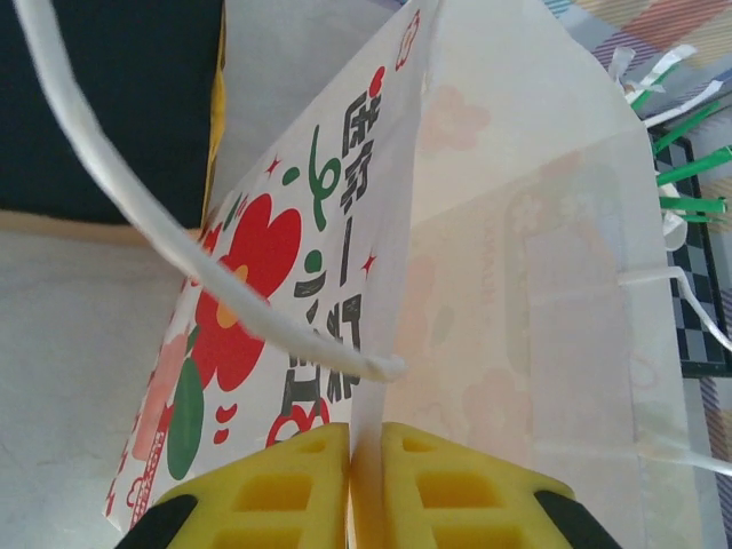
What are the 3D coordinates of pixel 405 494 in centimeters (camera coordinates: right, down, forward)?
(0.6, 3.1, 6.3)

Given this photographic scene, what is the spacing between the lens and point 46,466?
282 millimetres

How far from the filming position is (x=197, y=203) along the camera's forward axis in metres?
0.314

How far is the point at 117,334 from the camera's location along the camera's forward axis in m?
0.316

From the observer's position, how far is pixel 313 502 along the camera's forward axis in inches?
2.41

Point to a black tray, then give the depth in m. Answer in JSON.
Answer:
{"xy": [104, 103], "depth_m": 0.308}

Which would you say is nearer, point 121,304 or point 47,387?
point 47,387

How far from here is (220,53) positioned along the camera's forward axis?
0.350 metres

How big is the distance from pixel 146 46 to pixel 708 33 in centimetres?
69.4

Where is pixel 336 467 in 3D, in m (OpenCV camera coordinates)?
(-0.004, 0.030, 0.071)

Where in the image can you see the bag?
(503, 229)

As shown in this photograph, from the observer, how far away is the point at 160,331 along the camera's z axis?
32.9 centimetres

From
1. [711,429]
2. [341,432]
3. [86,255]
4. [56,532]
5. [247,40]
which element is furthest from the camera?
[711,429]

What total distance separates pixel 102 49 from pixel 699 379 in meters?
0.797

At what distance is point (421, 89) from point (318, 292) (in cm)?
6.3

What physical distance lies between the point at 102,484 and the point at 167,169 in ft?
0.710

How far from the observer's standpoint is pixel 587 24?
0.577 m

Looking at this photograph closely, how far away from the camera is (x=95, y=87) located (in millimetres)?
307

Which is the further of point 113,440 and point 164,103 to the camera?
point 164,103
